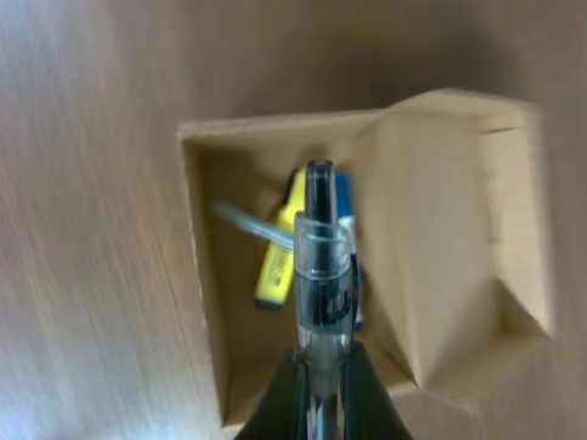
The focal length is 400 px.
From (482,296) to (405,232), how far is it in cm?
11.7

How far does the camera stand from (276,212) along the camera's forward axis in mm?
352

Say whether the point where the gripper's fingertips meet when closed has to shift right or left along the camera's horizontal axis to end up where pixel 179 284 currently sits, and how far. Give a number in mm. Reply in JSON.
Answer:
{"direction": "left", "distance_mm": 105}

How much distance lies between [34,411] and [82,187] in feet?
0.614

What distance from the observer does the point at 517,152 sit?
1.039 ft

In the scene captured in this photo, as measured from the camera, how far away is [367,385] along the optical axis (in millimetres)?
69

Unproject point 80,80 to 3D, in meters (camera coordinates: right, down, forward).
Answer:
(-0.172, -0.114, 0.336)

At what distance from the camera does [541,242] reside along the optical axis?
0.316 m

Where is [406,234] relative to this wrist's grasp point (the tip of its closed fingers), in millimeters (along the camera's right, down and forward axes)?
(71, -25, 175)

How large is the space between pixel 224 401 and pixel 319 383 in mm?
219

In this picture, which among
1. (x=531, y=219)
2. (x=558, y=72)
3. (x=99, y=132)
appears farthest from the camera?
(x=558, y=72)

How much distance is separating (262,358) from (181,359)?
69mm

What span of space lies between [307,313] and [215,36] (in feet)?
1.063

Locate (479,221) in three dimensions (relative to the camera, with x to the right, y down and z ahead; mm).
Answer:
(162, 2, 330)

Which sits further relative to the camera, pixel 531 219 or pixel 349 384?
pixel 531 219

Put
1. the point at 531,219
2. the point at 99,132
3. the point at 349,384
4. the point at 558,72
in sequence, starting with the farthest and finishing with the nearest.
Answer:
the point at 558,72, the point at 99,132, the point at 531,219, the point at 349,384

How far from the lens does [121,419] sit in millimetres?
348

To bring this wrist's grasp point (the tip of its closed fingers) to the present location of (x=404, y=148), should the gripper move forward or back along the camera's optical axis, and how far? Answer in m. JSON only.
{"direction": "forward", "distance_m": 0.177}

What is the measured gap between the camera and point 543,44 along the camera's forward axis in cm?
37.7

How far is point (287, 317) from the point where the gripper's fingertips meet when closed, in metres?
0.267

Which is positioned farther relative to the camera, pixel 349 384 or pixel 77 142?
pixel 77 142

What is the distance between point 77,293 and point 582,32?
54.1cm

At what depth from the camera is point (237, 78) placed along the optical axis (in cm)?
34.8

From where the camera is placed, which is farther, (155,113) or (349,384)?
(155,113)

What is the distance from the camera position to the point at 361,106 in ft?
1.179

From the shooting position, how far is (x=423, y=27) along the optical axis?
1.194ft

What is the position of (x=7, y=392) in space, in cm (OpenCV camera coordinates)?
(-22.9, 14.0, 34.0)
